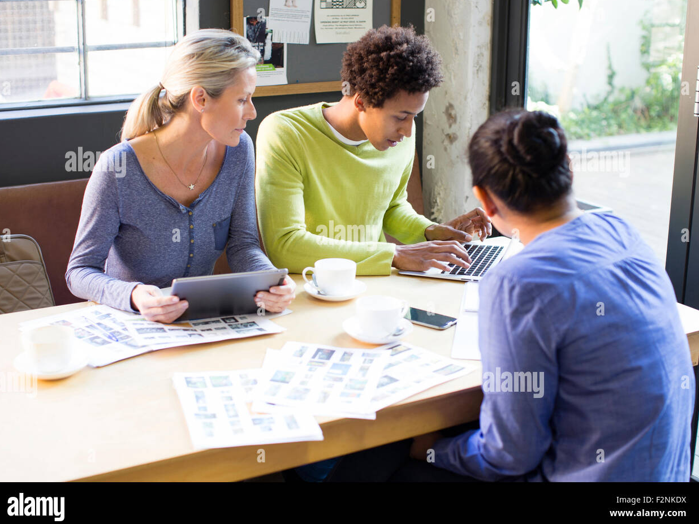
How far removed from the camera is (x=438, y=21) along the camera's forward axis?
10.7 feet

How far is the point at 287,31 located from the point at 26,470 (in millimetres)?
2328

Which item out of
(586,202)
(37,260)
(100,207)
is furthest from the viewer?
(586,202)

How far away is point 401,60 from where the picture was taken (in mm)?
2065

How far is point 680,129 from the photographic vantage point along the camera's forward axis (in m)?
2.24

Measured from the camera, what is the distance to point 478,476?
1.36m

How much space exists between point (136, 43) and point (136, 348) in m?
1.80

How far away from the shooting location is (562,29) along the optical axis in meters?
2.89

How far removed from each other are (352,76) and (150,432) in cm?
134

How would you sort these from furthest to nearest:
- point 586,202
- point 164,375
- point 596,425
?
1. point 586,202
2. point 164,375
3. point 596,425

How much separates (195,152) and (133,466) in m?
1.09

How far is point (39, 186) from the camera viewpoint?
257 cm

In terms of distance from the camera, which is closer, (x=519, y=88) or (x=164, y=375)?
(x=164, y=375)

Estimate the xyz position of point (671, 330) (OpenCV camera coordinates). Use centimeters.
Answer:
(57, 12, 127)

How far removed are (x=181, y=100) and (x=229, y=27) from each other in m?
1.09

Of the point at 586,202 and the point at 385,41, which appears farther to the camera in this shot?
the point at 586,202

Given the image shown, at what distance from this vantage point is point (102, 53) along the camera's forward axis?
9.41 ft

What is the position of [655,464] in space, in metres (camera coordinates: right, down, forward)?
(0.53, 0.35, 1.23)

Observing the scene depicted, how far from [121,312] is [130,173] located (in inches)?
16.1

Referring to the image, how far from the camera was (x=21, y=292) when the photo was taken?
228 cm

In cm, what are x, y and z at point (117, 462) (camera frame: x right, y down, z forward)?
(-38, 33, 116)

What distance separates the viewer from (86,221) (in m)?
1.89

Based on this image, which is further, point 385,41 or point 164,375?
point 385,41
